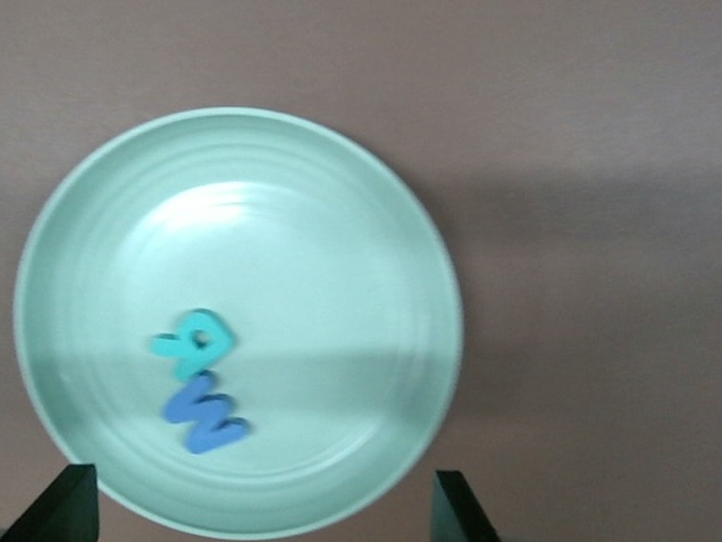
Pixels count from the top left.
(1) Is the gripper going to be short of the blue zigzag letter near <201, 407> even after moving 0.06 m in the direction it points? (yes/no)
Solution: yes
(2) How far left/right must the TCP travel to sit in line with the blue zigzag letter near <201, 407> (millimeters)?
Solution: left: 39 mm
